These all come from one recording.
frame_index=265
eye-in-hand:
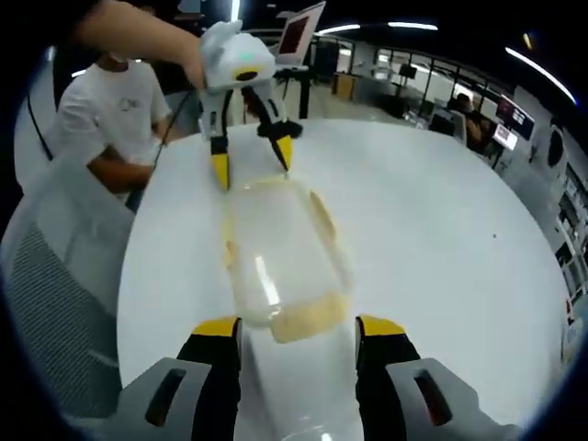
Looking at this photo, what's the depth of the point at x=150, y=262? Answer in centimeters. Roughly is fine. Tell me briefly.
Approximately 17 cm.

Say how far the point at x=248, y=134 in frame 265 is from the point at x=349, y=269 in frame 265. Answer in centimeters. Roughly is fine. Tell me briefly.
That's roughly 36 cm.

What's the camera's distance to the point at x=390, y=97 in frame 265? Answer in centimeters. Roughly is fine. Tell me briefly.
Depth: 356 cm.

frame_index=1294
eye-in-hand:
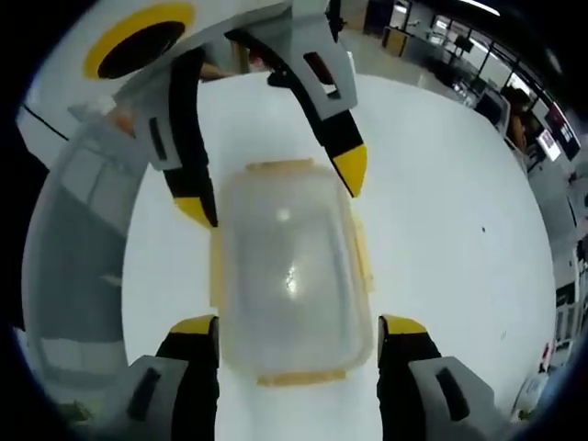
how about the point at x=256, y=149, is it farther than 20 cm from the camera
Yep.

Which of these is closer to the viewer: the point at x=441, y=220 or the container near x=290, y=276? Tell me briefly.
the container near x=290, y=276

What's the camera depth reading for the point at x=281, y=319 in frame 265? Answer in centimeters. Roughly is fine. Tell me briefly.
Around 15 cm.

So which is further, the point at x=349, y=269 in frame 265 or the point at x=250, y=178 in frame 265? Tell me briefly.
The point at x=250, y=178 in frame 265 lies farther out.

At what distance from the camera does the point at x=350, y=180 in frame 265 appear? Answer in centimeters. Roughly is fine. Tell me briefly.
It's roughly 29 cm from the lens.

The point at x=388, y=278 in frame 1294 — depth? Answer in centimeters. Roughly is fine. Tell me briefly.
It's 20 cm away.

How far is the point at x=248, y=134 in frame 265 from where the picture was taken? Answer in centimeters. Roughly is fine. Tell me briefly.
I'd estimate 39 cm.

